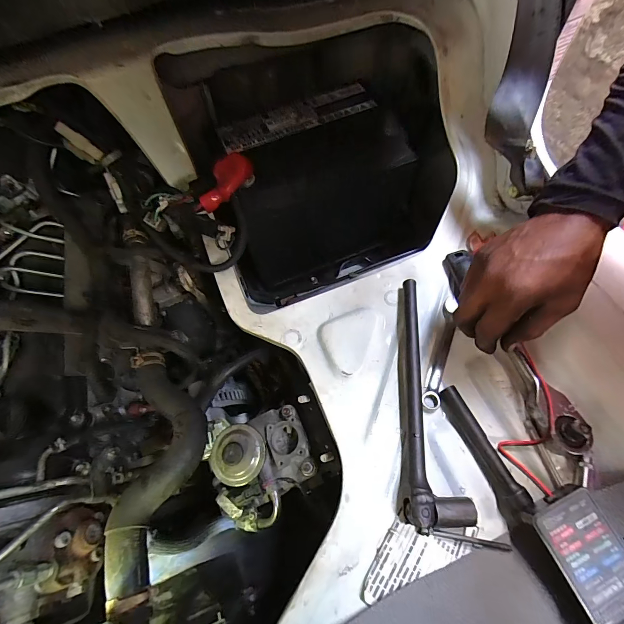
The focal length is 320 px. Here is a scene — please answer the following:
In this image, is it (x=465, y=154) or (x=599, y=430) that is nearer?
(x=599, y=430)

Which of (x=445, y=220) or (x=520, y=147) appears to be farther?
(x=445, y=220)

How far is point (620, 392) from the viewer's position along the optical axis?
31.2cm

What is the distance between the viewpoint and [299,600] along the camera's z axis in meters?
0.26

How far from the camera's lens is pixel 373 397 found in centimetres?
33.4

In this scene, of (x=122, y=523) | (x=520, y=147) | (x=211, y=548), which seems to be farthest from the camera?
(x=211, y=548)

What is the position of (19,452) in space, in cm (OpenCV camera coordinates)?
(-30.9, 14.9, 33.6)

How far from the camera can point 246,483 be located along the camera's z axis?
13.60 inches

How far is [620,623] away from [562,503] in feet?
0.27

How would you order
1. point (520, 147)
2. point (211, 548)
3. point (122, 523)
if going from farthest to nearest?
point (211, 548)
point (520, 147)
point (122, 523)

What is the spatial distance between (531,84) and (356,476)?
0.42 m

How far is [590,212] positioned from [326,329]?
0.26m

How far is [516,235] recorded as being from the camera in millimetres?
283

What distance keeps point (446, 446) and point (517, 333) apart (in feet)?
0.42

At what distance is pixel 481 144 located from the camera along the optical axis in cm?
44.1

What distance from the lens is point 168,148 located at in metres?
0.42

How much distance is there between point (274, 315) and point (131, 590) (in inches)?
11.43

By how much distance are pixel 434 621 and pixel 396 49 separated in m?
0.74

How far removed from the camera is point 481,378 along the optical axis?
349 millimetres

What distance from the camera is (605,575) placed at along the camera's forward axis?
0.790 ft

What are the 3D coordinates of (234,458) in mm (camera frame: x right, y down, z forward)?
(-84, 161, 346)

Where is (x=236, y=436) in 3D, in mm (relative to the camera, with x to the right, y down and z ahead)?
(-86, 144, 363)

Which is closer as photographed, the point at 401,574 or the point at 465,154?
the point at 401,574
